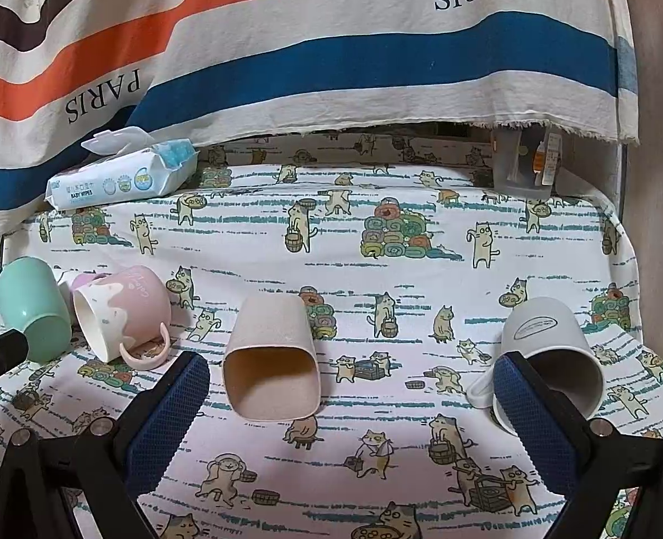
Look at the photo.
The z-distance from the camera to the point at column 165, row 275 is 38.0 centimeters.
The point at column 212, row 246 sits 36.0 centimeters from the camera.
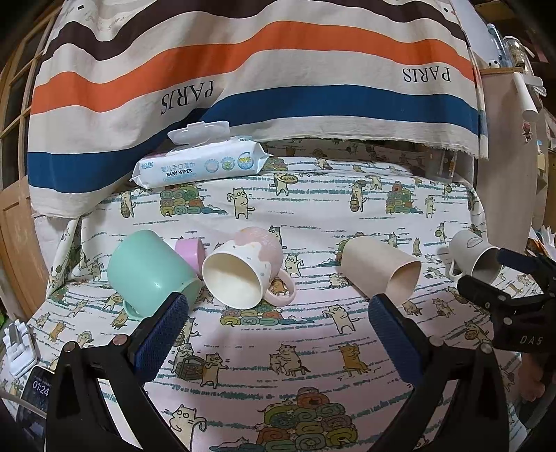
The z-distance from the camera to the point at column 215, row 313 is 24.4 centimeters.
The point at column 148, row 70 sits 19.8 centimeters from the camera.
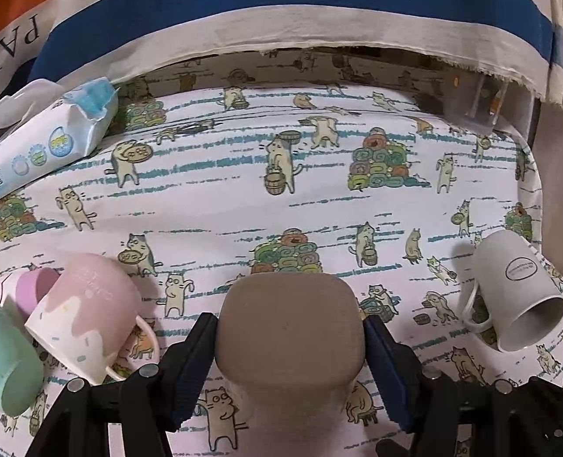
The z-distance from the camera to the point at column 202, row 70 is 29.0 centimeters.
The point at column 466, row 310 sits 21.1 centimeters from the camera.
